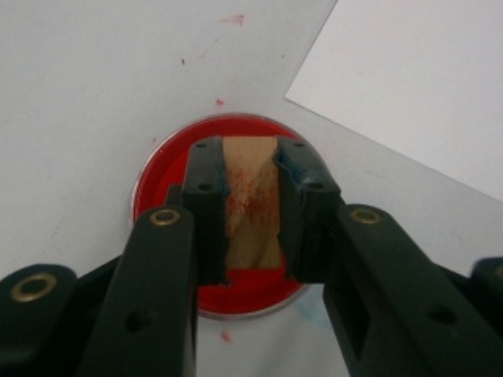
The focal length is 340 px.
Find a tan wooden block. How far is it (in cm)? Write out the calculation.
Position in the image: (252, 197)
Endpoints: (251, 136), (255, 270)
Size in pixels = √((255 - 251)² + (270 - 136)²) = 134 px
Actual size ≈ 4.2 cm
Distance from the camera = focal length × actual size / size in pixels = 340 × 4.2 / 134 = 10.7 cm
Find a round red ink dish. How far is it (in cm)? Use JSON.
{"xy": [159, 184], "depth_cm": 13.6}
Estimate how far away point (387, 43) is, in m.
0.15
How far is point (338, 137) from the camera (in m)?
0.15
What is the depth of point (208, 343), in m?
0.13
